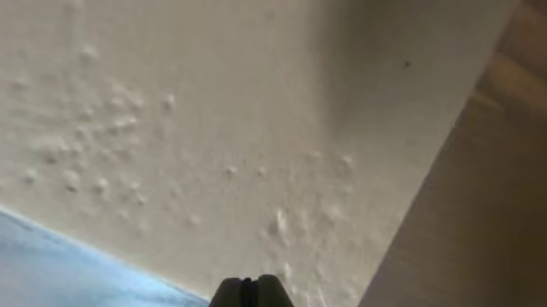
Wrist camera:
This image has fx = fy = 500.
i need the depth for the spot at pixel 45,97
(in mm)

149 mm

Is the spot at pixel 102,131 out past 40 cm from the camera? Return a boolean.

False

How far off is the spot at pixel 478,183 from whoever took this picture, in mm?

273 mm

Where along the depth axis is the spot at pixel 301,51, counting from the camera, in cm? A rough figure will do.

15 cm

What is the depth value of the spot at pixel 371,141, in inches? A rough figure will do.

6 in

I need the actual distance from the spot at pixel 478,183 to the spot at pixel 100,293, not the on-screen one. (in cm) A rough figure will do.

23 cm

